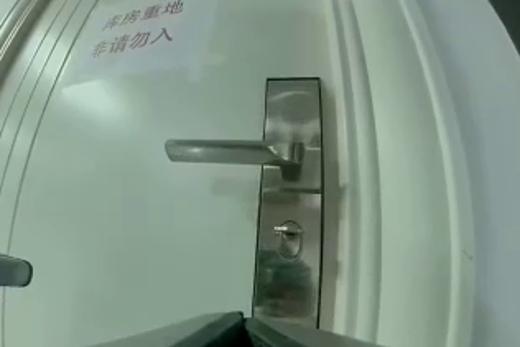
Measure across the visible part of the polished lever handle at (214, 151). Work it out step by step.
Physical span ≈ 12.8 cm
Opposite edges: (165, 149), (301, 155)
Span in pixels = √((301 - 165)² + (155 - 149)²) = 136 px
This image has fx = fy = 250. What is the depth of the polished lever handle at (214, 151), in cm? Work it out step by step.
Distance from the camera = focal length · physical span / span in pixels = 250 · 12.8 / 136 = 23.5 cm
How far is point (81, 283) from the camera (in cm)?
28.6
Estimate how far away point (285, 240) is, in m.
0.254
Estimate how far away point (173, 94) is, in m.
0.337
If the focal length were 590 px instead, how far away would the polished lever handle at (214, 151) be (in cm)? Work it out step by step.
Distance from the camera = focal length · physical span / span in pixels = 590 · 12.8 / 136 = 55.5 cm
